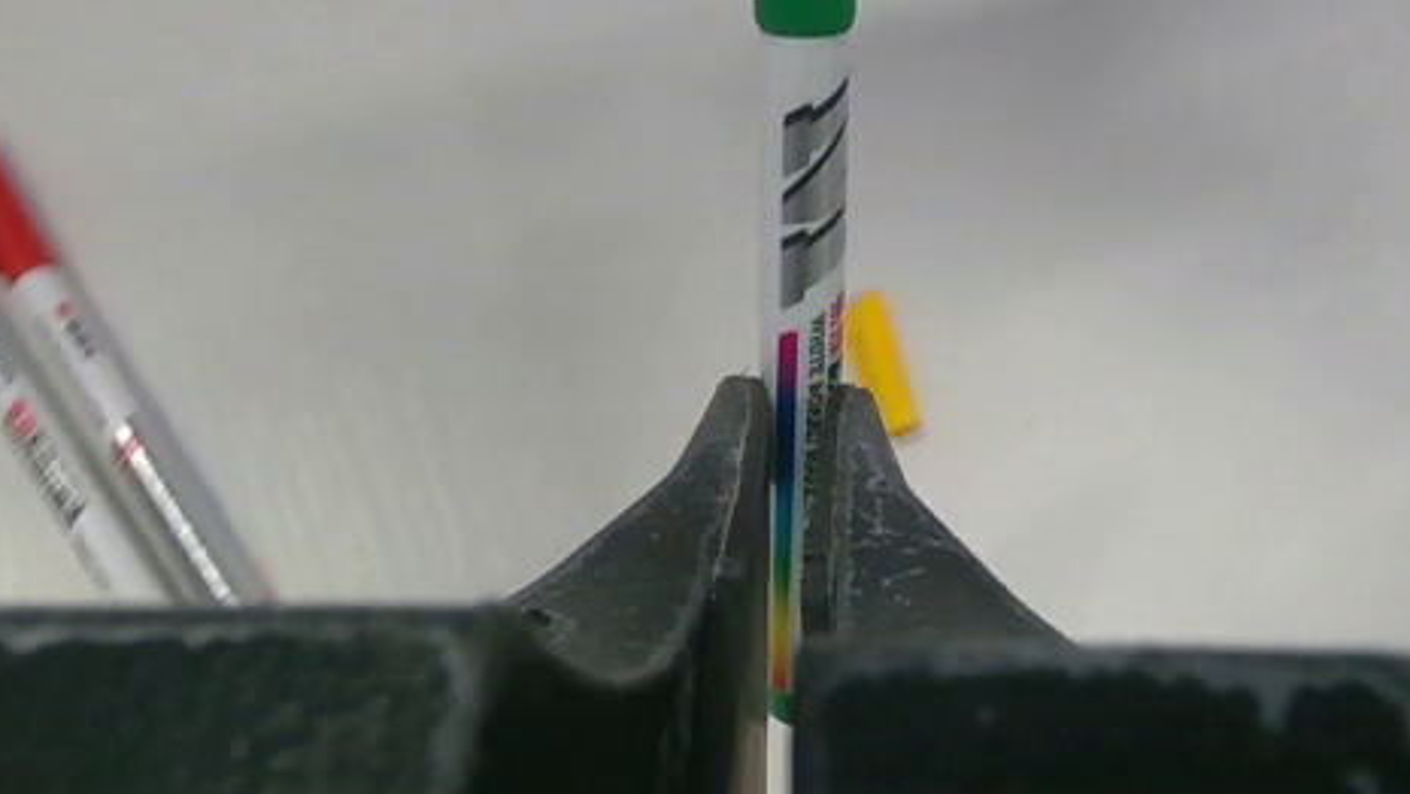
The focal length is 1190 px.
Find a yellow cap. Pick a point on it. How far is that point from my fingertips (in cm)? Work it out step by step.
Where the fingertips would meet: pixel (867, 424), depth ≈ 14.9 cm
Yellow cap: pixel (871, 356), depth ≈ 34.2 cm
Forward = object depth - fingertip depth = 34.2 - 14.9 = 19.3 cm
Right of the fingertips ≈ 0.3 cm
Down from the fingertips ≈ 0.5 cm
Straight-line distance = √(forward² + right² + down²) = √(19.3² + 0.3² + 0.5²) = 19.3 cm
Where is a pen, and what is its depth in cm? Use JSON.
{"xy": [156, 480], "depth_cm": 26.1}
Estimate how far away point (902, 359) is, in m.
0.353
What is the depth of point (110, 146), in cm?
29.1
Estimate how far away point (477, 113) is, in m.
0.334
